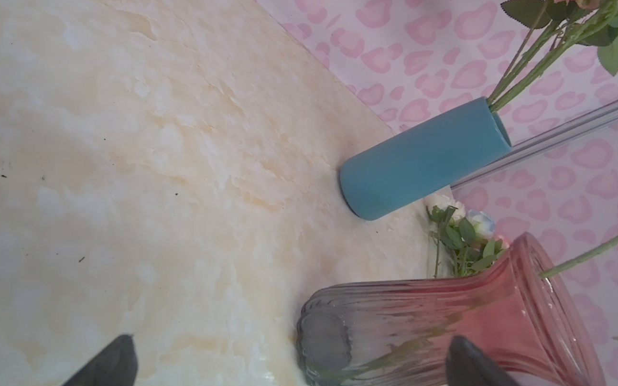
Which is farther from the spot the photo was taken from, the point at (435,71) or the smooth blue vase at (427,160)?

I think the point at (435,71).

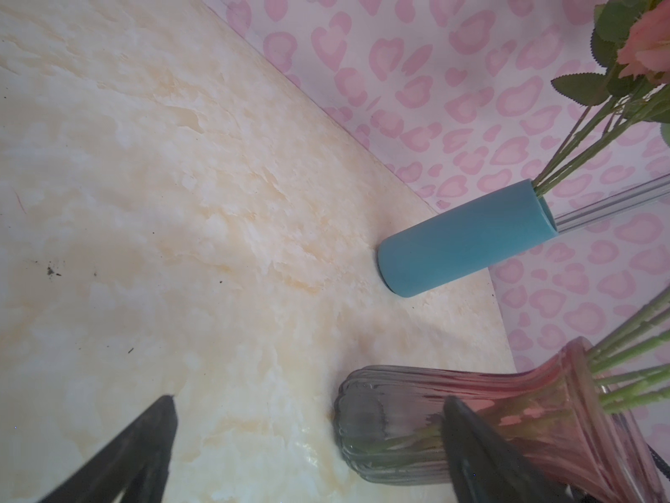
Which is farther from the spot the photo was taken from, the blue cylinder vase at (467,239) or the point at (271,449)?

I think the blue cylinder vase at (467,239).

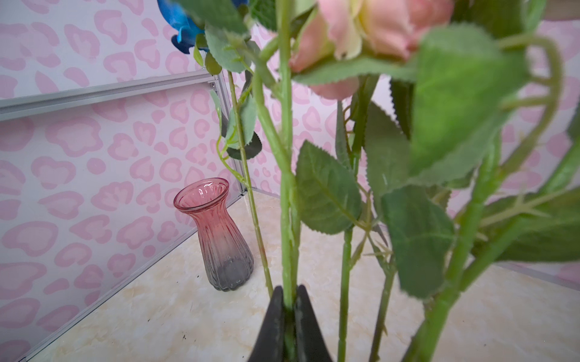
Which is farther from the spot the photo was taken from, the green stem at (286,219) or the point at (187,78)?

I think the point at (187,78).

